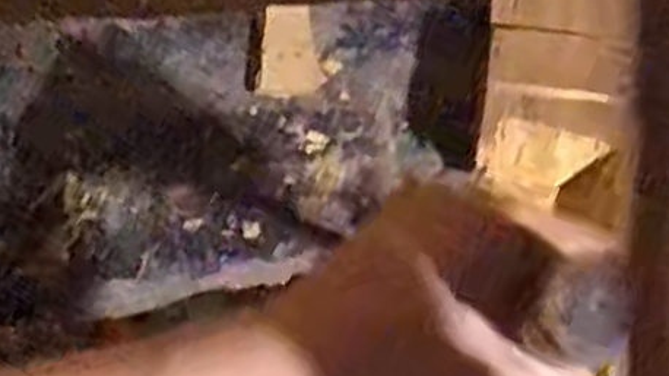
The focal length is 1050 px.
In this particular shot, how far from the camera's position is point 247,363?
31.0 centimetres

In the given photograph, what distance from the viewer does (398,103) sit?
0.62 meters

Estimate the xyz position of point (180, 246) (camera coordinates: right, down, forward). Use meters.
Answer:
(-0.088, 0.033, 0.596)

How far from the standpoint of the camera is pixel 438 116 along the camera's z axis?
0.62m

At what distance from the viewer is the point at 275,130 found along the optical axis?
1.998 feet

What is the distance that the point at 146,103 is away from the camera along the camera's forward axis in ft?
2.01

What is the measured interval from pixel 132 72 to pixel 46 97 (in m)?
0.05

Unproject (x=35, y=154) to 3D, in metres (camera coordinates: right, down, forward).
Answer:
(-0.174, -0.019, 0.603)

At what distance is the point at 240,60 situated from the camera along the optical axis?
2.049 feet

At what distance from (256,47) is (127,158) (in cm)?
10.1

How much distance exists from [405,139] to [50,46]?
0.718 feet

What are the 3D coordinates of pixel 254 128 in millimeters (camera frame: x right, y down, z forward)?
(-46, -35, 609)

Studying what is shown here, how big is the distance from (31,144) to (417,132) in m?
0.23

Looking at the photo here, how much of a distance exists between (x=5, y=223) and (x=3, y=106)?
6.9 centimetres

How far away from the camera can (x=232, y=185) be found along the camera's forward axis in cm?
59.8

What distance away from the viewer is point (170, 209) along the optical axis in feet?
1.96

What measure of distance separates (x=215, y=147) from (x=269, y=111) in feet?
0.12

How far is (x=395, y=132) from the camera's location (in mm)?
617
